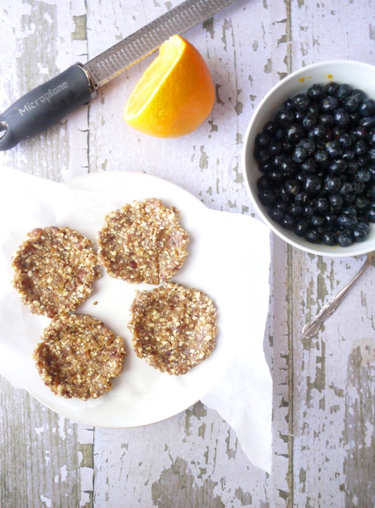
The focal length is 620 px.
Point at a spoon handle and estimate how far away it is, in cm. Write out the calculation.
Position in the image: (332, 304)
Edge pixels: (303, 338), (371, 257)
Apparent span = sqrt((371 - 303)^2 + (338 - 257)^2) = 106 px
Actual span ≈ 10.0 cm
Depth = focal length * actual span / apparent span = 620 * 10.0 / 106 = 58.5 cm
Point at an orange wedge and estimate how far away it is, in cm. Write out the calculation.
Position in the image: (171, 92)
Edge pixels: (149, 134), (194, 48)
Apparent span = sqrt((194 - 149)^2 + (134 - 48)^2) = 97 px
Actual span ≈ 8.3 cm
Depth = focal length * actual span / apparent span = 620 * 8.3 / 97 = 53.1 cm
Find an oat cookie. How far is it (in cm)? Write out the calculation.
Position in the image: (79, 356)
Edge pixels: (36, 347), (122, 365)
Apparent span = sqrt((122 - 36)^2 + (365 - 347)^2) = 88 px
Actual span ≈ 8.2 cm
Depth = focal length * actual span / apparent span = 620 * 8.2 / 88 = 57.8 cm
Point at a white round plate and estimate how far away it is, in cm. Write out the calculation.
Position in the image: (119, 295)
Edge pixels: (127, 425), (182, 189)
Apparent span = sqrt((182 - 127)^2 + (425 - 189)^2) = 242 px
Actual span ≈ 22.3 cm
Depth = focal length * actual span / apparent span = 620 * 22.3 / 242 = 57.1 cm
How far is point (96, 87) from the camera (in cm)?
56.9
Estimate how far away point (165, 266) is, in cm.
56.9
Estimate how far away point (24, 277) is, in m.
0.565
